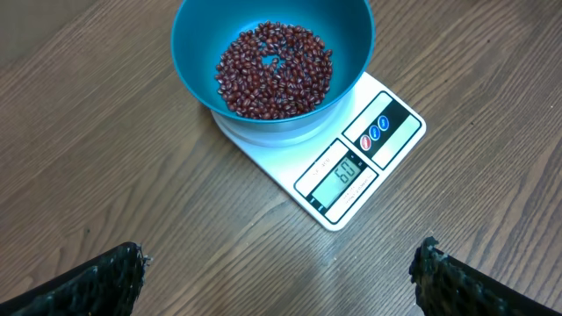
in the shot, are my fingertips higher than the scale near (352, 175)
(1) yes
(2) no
2

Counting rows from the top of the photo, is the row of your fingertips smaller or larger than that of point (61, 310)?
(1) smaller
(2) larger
1

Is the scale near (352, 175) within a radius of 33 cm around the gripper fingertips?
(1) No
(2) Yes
2

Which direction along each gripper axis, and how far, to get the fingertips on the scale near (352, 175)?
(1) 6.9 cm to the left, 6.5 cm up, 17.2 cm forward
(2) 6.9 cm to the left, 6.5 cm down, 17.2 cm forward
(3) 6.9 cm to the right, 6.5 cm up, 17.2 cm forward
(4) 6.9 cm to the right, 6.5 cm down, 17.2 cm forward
4

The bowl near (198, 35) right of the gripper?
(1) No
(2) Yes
1

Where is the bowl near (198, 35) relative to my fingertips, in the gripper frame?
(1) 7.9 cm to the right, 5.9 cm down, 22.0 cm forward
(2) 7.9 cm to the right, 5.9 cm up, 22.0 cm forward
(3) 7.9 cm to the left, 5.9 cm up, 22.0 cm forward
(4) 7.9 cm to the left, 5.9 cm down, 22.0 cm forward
3

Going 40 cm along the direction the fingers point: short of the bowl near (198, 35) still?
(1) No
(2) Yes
1

